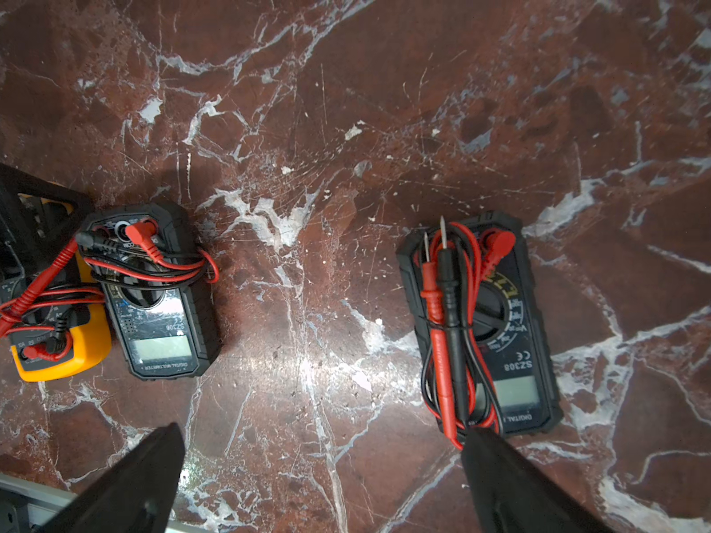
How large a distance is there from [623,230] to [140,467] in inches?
9.60

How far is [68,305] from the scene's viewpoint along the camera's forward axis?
0.198m

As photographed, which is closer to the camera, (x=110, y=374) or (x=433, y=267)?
(x=433, y=267)

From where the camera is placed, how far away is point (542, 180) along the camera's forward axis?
0.189 meters

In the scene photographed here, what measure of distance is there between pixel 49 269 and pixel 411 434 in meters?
0.273

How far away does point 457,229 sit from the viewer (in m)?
0.152

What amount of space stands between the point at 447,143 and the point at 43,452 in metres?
0.462

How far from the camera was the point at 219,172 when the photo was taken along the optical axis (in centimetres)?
21.3

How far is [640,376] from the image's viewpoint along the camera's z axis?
0.196m

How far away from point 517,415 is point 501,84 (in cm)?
17.7

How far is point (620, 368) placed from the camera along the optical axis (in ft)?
0.646

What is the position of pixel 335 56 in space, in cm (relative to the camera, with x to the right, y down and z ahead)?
(-1.4, -12.7, 19.4)

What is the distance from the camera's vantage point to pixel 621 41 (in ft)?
0.581

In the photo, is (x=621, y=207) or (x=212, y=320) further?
(x=212, y=320)

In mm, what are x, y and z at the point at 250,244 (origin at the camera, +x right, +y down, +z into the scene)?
(-80, -15, 217)

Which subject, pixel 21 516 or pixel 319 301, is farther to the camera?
pixel 21 516

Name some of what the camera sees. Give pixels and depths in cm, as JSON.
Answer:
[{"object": "black multimeter", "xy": [158, 295], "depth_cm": 19.2}]

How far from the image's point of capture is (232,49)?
20.1 centimetres
